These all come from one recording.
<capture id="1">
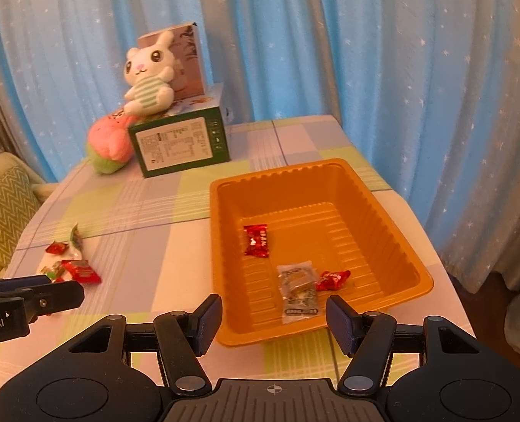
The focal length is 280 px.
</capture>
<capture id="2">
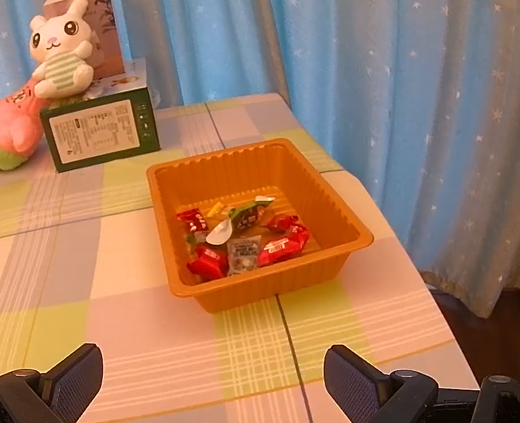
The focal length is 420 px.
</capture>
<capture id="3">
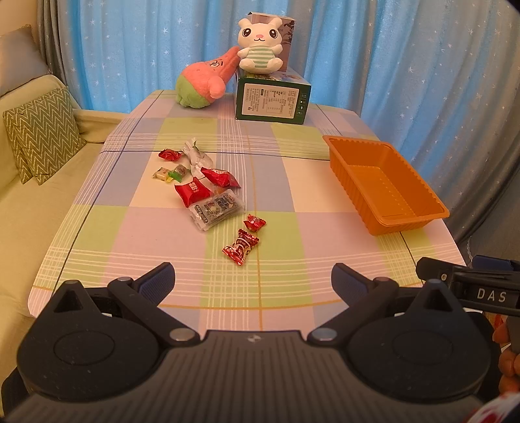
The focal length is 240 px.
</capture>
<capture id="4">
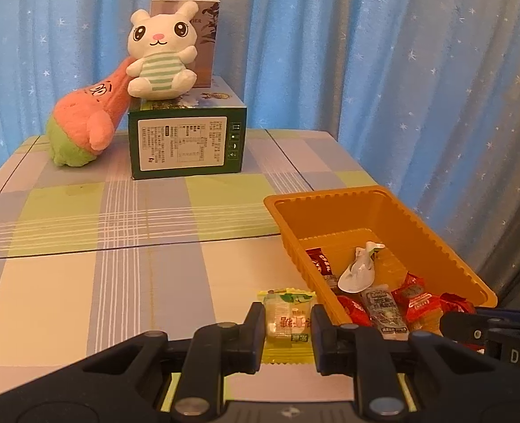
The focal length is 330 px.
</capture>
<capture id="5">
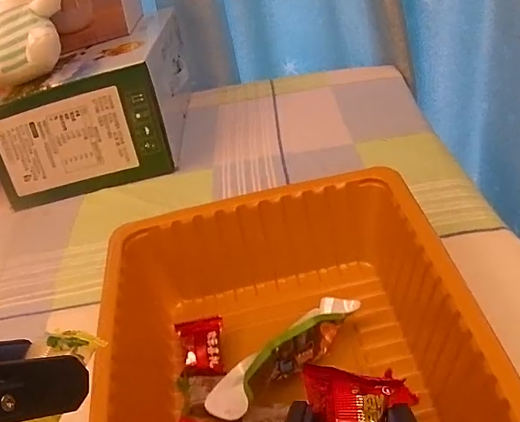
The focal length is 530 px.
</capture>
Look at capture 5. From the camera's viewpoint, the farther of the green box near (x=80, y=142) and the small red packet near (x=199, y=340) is the green box.
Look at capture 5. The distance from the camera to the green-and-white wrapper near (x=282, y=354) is 0.311 m.
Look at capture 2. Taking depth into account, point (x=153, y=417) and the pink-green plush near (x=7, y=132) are 0.647 m apart.
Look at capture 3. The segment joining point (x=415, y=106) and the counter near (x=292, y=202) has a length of 0.816 m.
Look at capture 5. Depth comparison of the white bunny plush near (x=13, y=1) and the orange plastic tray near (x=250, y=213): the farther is the white bunny plush.
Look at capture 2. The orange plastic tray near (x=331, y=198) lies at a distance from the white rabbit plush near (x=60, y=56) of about 0.538 m.
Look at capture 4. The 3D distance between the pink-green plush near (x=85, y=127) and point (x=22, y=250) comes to 0.252 m.
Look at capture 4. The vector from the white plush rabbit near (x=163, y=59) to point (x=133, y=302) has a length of 0.384 m.
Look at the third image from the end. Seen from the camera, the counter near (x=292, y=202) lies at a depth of 0.446 m.
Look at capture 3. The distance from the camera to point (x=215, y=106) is 0.714 m.
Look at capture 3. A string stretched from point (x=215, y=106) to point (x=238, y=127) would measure 0.162 m.
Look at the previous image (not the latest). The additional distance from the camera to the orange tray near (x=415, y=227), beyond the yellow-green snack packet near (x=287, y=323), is 0.310 m.
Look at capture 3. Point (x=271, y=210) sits 0.422 m from the camera.
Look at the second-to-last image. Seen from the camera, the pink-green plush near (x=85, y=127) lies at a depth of 0.533 m.
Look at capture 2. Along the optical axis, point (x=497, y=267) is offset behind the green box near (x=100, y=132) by 0.477 m.
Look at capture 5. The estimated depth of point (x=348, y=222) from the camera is 0.399 m.
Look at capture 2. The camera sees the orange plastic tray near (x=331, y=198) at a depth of 0.511 m.
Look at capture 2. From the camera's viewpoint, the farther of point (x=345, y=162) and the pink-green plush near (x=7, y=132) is point (x=345, y=162).
